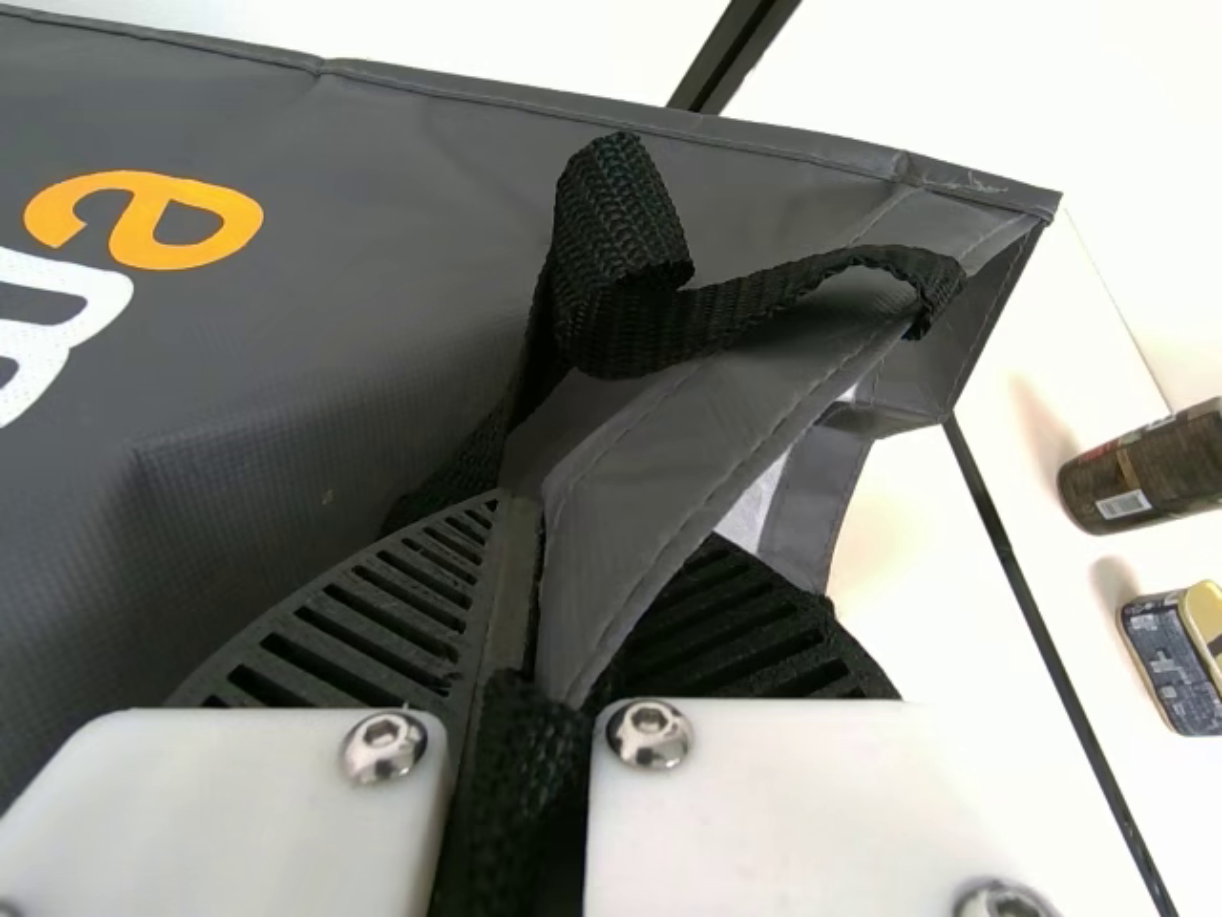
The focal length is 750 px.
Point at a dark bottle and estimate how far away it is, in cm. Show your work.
Position in the image: (1152, 476)
Endpoints: (1134, 430), (1167, 518)
Size in the image = √((1167 − 1134)² + (518 − 430)²) = 94 px
Physical size ≈ 6.1 cm
Distance from the camera = focal length × physical size / size in the image = 750 × 6.1 / 94 = 48.7 cm
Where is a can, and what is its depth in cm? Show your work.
Position in the image: (1173, 629)
Endpoints: (1169, 593), (1169, 725)
Size in the image = 725 − 593 = 132 px
Physical size ≈ 9.1 cm
Distance from the camera = focal length × physical size / size in the image = 750 × 9.1 / 132 = 51.7 cm
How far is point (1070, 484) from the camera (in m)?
0.537
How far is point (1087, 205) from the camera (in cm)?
70.2
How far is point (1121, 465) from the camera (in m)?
0.500
